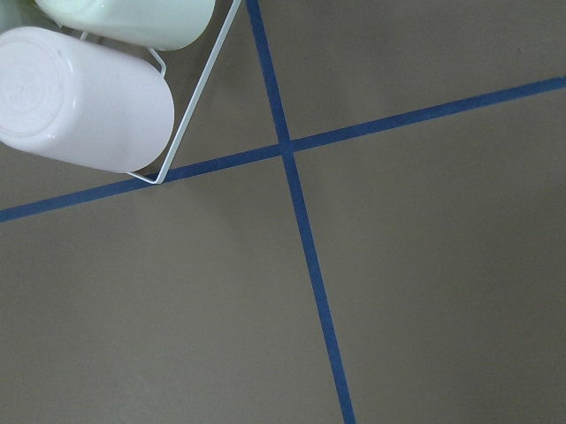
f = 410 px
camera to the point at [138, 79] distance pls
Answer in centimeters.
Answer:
The depth is 22.8 cm.
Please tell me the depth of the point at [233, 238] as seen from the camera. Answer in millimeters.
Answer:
Roughly 350 mm.
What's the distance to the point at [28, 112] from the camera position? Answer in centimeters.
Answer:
The depth is 18.8 cm.
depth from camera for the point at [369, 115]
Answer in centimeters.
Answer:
It's roughly 34.2 cm from the lens.
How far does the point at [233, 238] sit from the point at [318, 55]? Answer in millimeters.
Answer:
It's about 169 mm.
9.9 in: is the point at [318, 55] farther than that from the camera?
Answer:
yep
